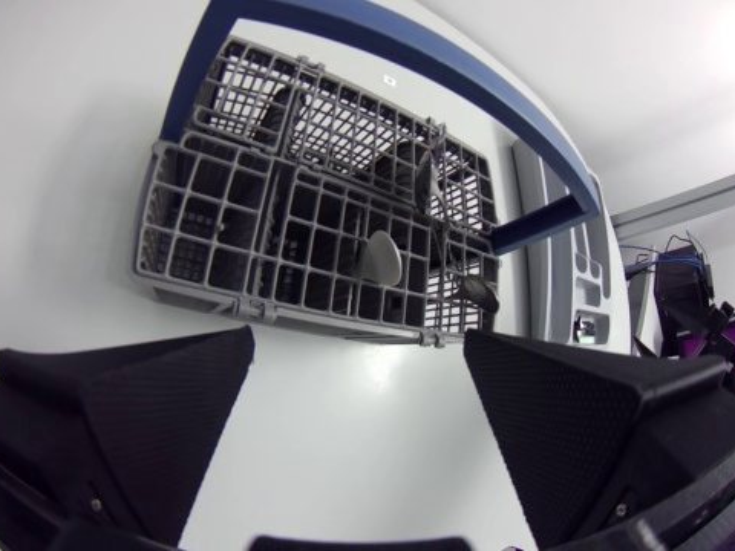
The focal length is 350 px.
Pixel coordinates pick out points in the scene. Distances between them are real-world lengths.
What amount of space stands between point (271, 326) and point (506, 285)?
307mm

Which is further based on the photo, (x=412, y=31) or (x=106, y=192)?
(x=106, y=192)

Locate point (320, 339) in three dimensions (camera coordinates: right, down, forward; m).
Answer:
(-0.039, 0.053, 0.285)

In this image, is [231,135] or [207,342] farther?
[231,135]

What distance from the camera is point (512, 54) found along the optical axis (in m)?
0.584

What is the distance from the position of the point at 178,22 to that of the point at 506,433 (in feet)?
1.375

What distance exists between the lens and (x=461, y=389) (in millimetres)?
359

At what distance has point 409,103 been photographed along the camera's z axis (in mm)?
399

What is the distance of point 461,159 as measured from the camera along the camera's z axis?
23.7 cm

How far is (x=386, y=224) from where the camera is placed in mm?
190

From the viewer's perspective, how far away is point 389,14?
0.082 metres

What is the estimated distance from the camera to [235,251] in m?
0.143

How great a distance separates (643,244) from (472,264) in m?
1.499

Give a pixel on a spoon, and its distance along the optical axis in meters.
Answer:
(377, 253), 0.169 meters

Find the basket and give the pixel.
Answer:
[213,207]

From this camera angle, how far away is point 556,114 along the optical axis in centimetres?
72.4

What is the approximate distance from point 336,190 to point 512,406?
0.444ft

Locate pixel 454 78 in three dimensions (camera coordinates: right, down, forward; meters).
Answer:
(0.028, -0.061, 0.094)

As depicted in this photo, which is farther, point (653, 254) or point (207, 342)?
point (653, 254)
